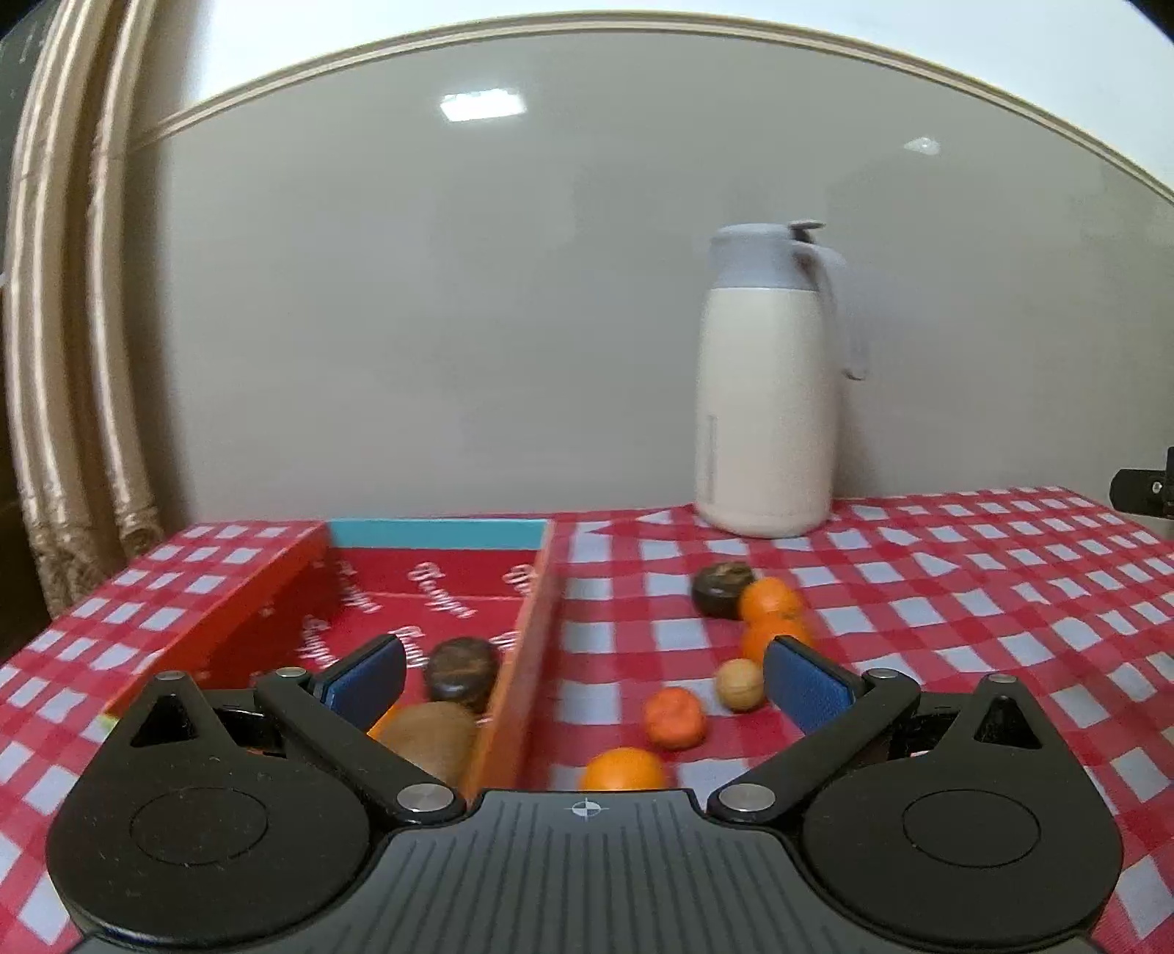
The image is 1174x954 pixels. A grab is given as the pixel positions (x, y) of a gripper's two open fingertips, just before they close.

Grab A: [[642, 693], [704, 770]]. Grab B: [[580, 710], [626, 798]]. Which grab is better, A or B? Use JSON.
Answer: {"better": "A", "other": "misses"}

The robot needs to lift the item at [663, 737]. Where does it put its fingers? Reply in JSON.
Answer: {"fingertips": [[619, 726], [729, 731]]}

